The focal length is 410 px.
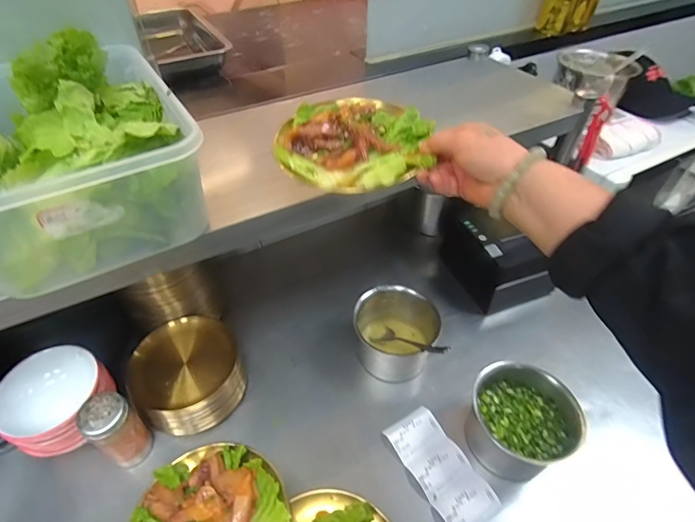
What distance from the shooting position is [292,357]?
0.709m

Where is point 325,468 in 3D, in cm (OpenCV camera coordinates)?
(-3.4, 30.8, 60.2)

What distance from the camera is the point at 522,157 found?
348mm

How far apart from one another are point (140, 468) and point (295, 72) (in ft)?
2.608

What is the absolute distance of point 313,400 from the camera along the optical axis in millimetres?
669

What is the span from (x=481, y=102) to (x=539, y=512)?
74.7 cm

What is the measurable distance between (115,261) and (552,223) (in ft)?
1.334

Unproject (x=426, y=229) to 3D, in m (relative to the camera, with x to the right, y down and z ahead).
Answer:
(0.182, -0.074, 0.951)

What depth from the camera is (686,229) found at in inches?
11.57

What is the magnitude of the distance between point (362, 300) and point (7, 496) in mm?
564

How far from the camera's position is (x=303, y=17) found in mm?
1098

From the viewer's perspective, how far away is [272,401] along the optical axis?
2.193 feet

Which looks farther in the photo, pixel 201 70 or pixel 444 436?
pixel 201 70

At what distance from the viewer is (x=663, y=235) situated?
0.981 feet

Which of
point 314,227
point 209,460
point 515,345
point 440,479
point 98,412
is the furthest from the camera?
point 314,227

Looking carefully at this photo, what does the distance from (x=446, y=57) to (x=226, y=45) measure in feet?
1.470

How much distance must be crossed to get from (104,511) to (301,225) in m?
0.598

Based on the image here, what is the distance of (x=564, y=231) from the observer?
0.335 meters

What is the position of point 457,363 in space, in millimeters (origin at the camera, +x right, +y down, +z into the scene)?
(187, 175, 703)

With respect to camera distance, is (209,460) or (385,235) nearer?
(209,460)

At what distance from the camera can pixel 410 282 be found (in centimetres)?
87.6

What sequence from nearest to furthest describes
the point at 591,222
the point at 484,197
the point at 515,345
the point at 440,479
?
the point at 591,222 < the point at 484,197 < the point at 440,479 < the point at 515,345
